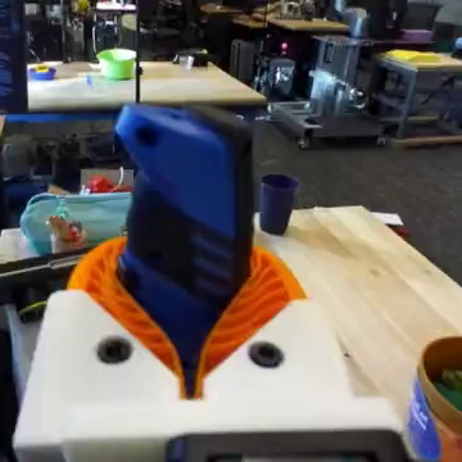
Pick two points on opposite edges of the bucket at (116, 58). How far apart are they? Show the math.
Actual size: about 18.3 cm
Edges: (100, 64), (134, 64)
Apparent size = 134 - 100 = 34 px
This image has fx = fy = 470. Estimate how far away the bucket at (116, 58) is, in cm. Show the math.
Distance = focal length * actual size / apparent size = 470 * 18.3 / 34 = 253.0 cm
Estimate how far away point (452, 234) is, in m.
2.904
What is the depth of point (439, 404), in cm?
47.1
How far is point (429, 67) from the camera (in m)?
4.220
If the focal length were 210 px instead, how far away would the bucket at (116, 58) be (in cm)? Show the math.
Distance = focal length * actual size / apparent size = 210 * 18.3 / 34 = 113.0 cm
